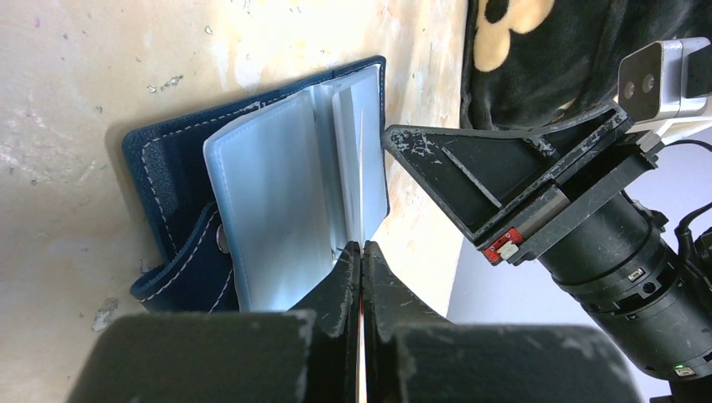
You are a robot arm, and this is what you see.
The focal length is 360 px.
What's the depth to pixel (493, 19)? 352mm
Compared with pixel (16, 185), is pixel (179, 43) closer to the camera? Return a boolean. false
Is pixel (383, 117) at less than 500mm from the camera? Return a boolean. true
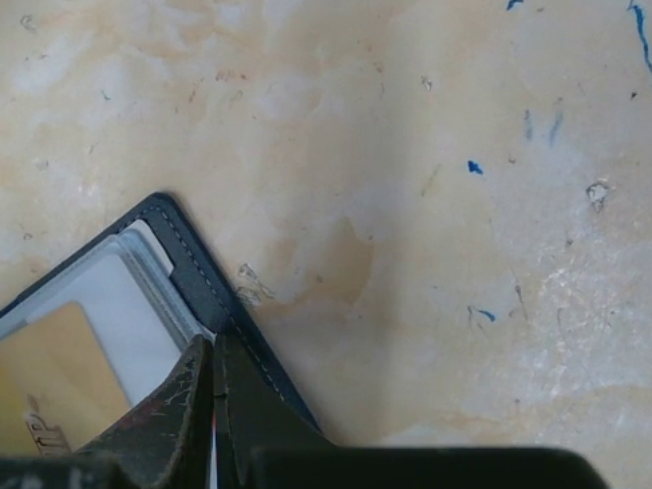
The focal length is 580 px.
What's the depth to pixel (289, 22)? 140mm
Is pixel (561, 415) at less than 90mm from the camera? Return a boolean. false
